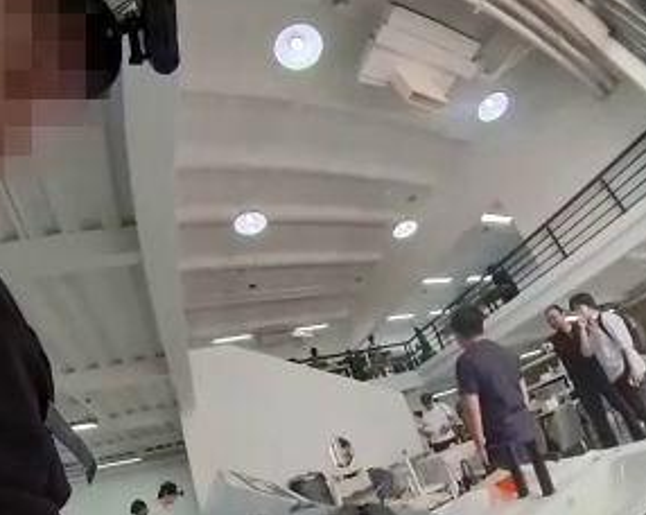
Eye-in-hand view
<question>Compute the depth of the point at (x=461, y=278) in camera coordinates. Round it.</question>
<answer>around 218in</answer>
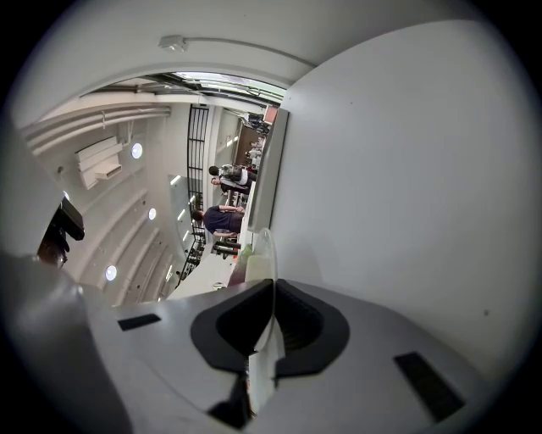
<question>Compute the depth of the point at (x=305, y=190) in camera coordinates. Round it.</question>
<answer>around 6in</answer>
